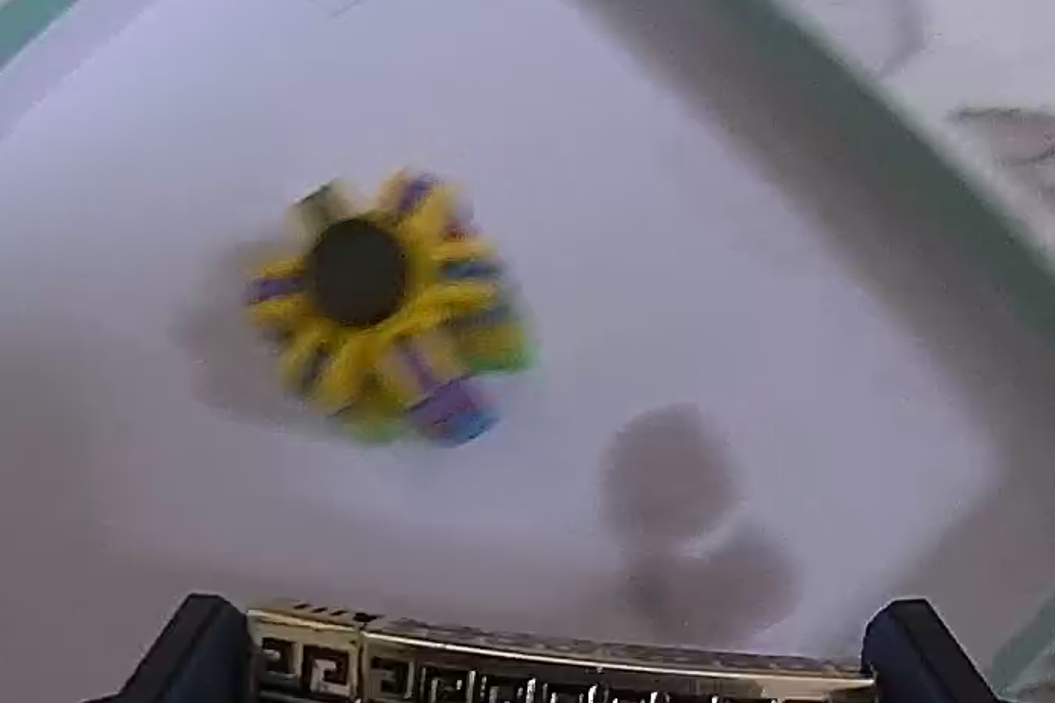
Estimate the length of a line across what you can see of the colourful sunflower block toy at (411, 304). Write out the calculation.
Actual size: about 3.6 cm
Endpoints: (282, 373), (499, 259)
Apparent size = sqrt((499 - 282)^2 + (373 - 259)^2) = 245 px
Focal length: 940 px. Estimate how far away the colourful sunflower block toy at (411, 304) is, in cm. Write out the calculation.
Depth = focal length * actual size / apparent size = 940 * 3.6 / 245 = 13.8 cm
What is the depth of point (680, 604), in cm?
15.7
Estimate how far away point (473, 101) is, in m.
0.187
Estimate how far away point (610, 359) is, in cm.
16.9
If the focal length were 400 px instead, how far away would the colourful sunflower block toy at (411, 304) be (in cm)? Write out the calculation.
Depth = focal length * actual size / apparent size = 400 * 3.6 / 245 = 5.9 cm
